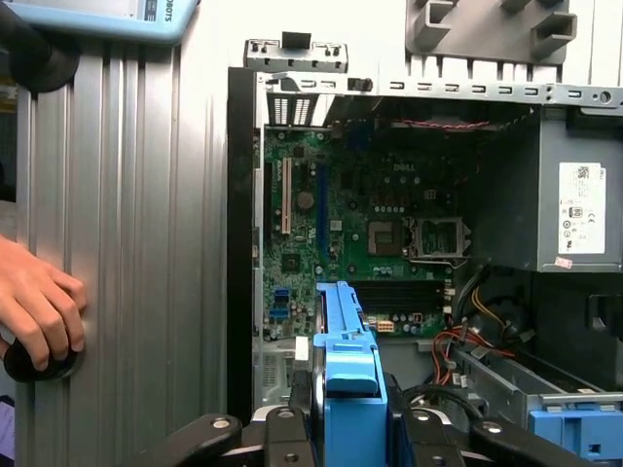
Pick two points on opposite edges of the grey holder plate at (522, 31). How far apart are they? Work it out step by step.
True size ≈ 19.2 cm
Edges: (406, 32), (575, 32)
Apparent size = 575 - 406 = 169 px
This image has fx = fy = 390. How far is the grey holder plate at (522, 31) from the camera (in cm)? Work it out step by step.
Depth = focal length * true size / apparent size = 390 * 19.2 / 169 = 44.3 cm
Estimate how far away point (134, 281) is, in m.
0.45
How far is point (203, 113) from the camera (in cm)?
45.1
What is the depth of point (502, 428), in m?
0.10
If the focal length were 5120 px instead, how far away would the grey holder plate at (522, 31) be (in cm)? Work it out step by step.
Depth = focal length * true size / apparent size = 5120 * 19.2 / 169 = 581.7 cm
